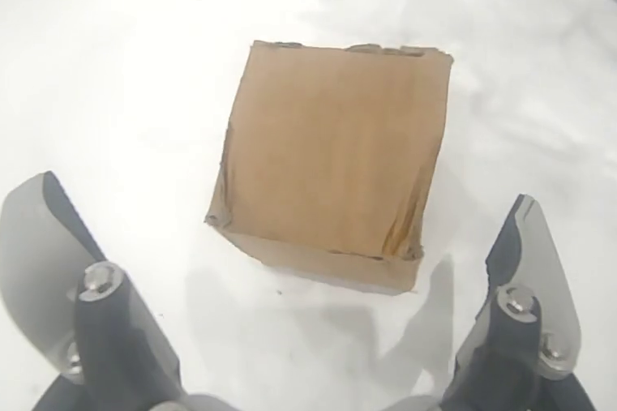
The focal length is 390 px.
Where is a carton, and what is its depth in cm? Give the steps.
Location: (333, 155)
Opposite edges: (224, 138), (433, 175)
Apparent span = sqrt((433 - 224)^2 + (175 - 138)^2) = 212 px
Actual span ≈ 7.4 cm
Distance = focal length * actual span / apparent span = 390 * 7.4 / 212 = 13.6 cm
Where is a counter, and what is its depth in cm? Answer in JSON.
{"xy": [16, 91], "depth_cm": 29.8}
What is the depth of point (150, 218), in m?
0.234
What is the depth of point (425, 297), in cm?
19.1
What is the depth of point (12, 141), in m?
0.279
